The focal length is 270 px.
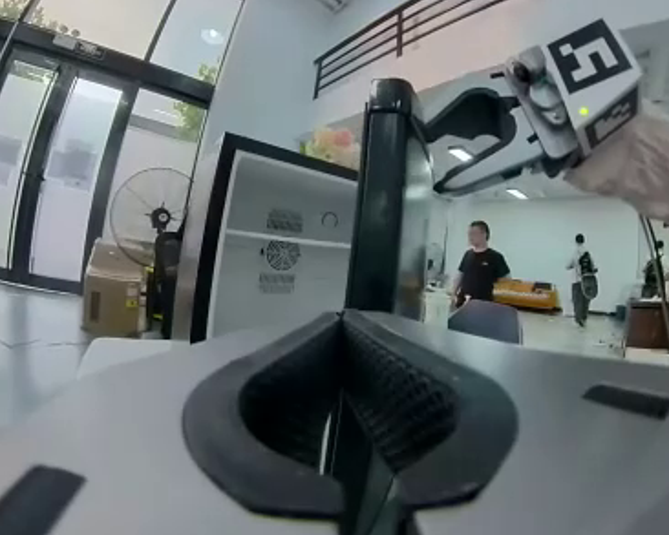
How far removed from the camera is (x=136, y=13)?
6.648ft

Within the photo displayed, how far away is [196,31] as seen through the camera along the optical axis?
258.4 centimetres

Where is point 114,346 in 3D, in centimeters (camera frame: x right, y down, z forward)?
(-58.1, 24.7, 65.8)

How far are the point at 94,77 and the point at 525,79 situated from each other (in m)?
3.980

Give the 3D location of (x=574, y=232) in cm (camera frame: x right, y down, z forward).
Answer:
(514.3, -40.5, 482.7)

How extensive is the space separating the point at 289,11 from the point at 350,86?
195.2cm

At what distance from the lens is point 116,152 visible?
2472 mm

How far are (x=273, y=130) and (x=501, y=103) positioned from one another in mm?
3743

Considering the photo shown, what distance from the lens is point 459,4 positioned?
161.4 cm

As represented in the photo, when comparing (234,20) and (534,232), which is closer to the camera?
(234,20)

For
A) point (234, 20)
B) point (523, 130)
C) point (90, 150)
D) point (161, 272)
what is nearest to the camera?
point (523, 130)

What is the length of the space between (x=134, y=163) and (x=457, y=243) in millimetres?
6870

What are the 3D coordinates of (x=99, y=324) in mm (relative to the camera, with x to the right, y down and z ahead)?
(-2021, 625, 2091)

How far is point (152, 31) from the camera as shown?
2238mm

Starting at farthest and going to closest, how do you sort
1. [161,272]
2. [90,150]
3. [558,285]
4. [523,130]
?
[558,285] → [90,150] → [161,272] → [523,130]

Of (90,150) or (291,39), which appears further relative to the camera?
(291,39)

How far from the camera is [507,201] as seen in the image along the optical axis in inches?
232.81

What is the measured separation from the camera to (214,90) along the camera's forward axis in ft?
9.462

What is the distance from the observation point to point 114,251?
245.1 cm

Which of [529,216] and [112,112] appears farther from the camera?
[529,216]

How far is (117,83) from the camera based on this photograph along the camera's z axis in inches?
88.08

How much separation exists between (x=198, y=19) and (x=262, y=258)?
4.169 m

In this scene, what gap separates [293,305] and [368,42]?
11.476ft
